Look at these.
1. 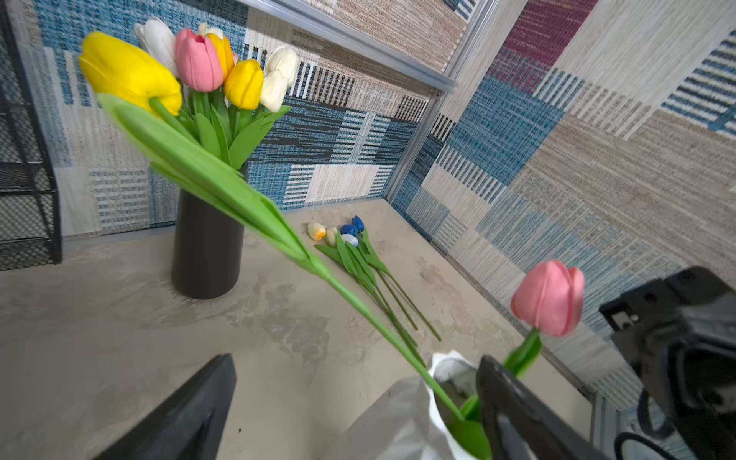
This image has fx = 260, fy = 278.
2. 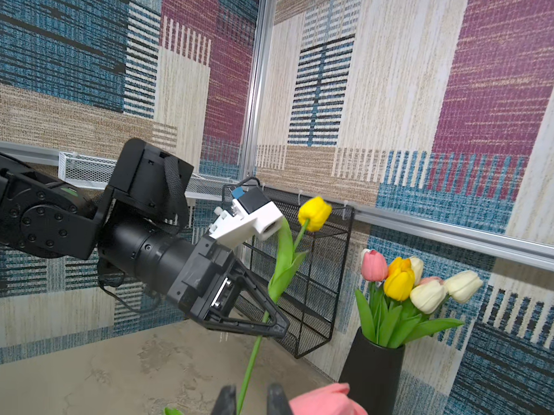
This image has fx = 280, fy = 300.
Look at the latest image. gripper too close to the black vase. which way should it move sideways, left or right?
left
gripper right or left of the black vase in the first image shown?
right
